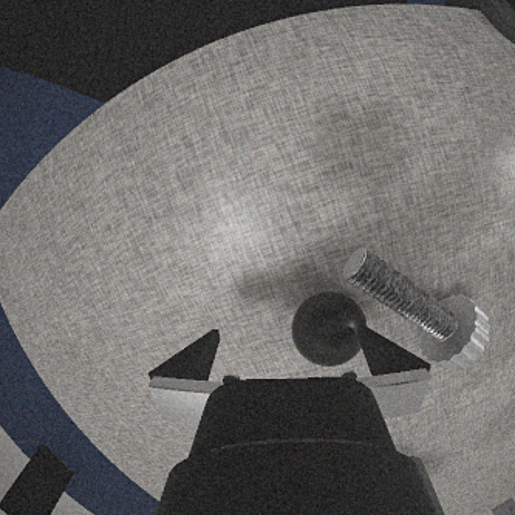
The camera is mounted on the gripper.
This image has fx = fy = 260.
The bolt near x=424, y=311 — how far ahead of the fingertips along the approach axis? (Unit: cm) 0.6
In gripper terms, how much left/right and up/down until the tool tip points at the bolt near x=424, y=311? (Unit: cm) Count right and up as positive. [7.4, 0.6]
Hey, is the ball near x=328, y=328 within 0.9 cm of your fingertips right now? no
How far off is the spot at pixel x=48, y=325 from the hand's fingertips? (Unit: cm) 23.7
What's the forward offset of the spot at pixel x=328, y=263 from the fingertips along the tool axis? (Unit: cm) 4.0
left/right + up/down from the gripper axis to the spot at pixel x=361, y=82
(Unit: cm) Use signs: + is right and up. [4.4, 13.6]
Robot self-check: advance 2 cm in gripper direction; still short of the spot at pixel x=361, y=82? yes
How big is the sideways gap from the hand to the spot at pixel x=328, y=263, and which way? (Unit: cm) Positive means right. 2.5
